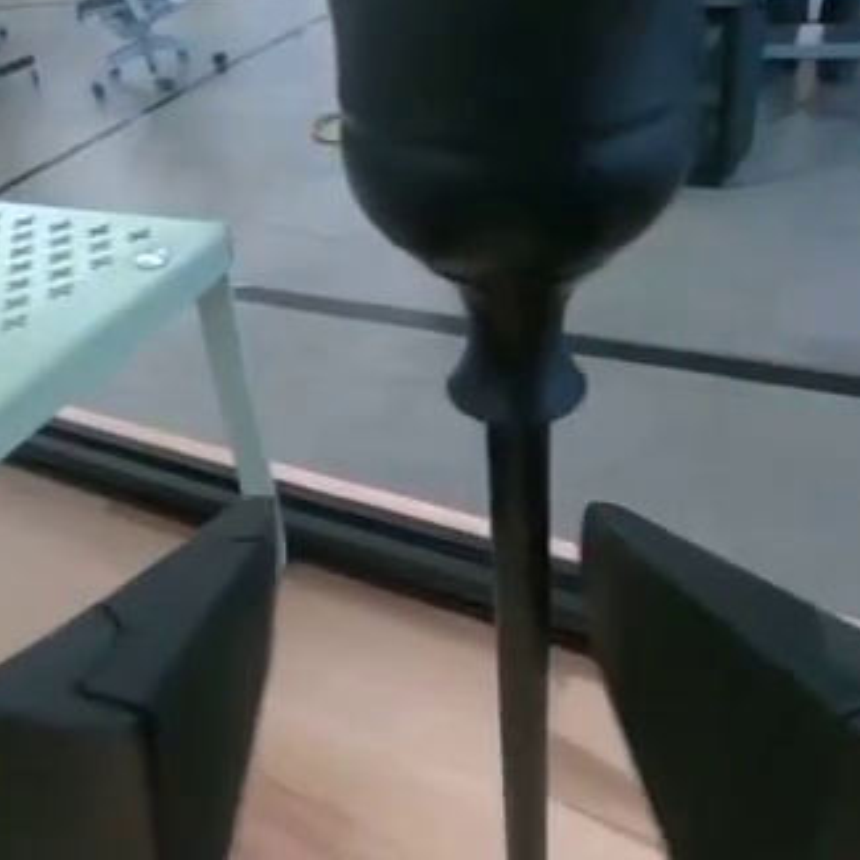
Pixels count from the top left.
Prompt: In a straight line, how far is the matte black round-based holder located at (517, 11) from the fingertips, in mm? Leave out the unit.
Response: 63

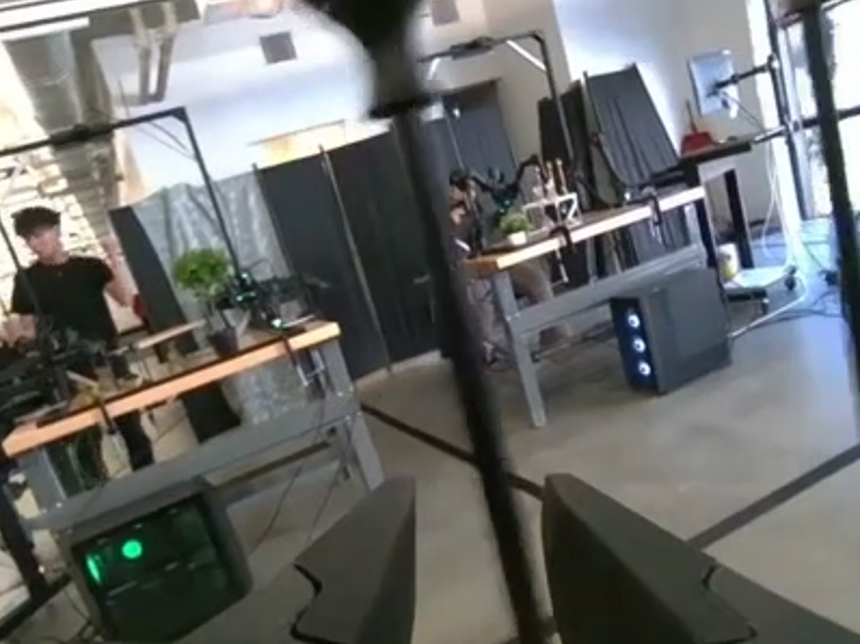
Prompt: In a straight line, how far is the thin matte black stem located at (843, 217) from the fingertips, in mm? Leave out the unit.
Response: 94

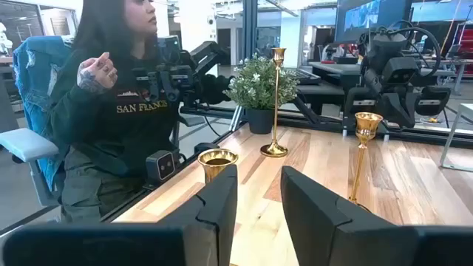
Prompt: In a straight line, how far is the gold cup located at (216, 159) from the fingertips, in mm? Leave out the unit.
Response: 99

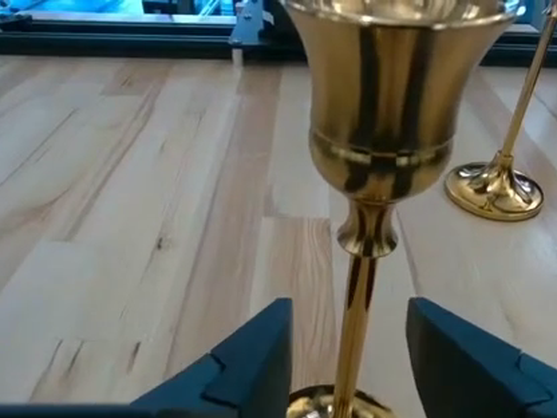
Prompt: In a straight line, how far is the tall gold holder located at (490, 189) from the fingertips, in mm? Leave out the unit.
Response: 231

